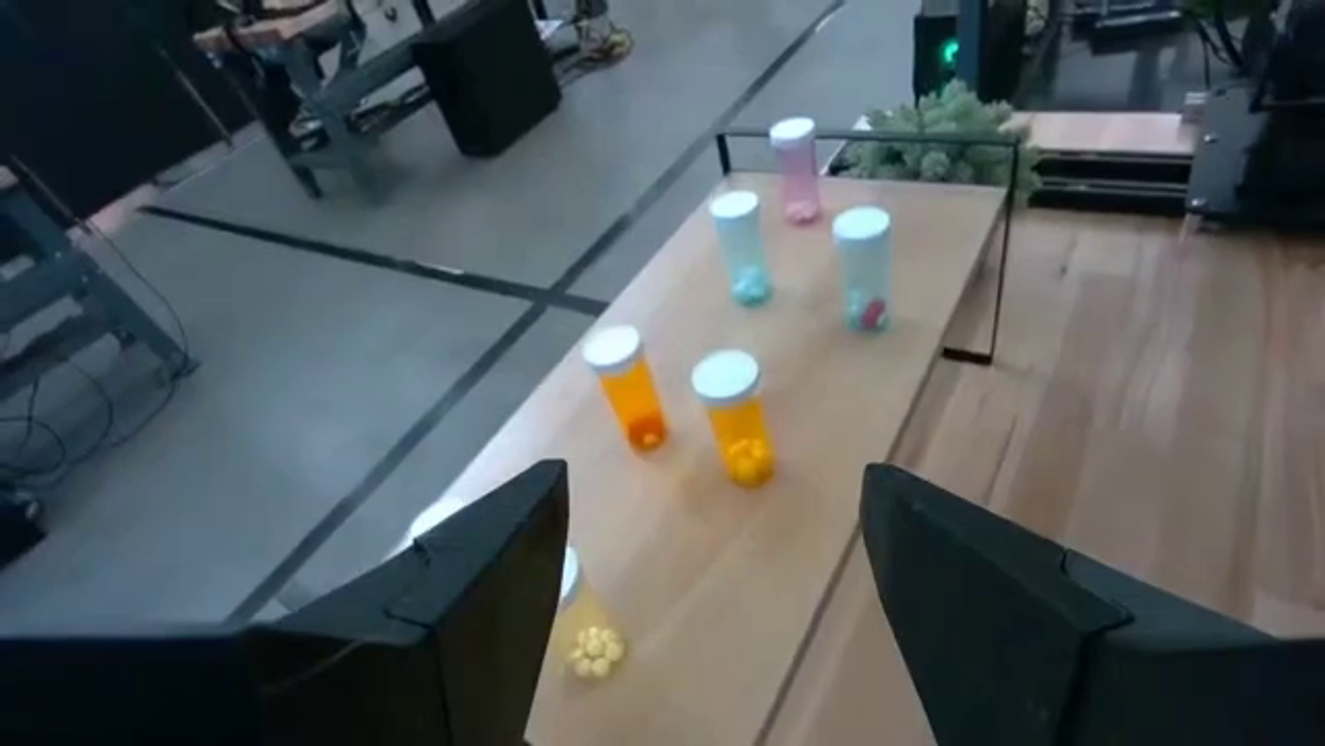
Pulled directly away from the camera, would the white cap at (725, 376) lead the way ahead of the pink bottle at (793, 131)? no
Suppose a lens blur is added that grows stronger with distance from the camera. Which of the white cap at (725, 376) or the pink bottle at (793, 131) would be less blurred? the white cap
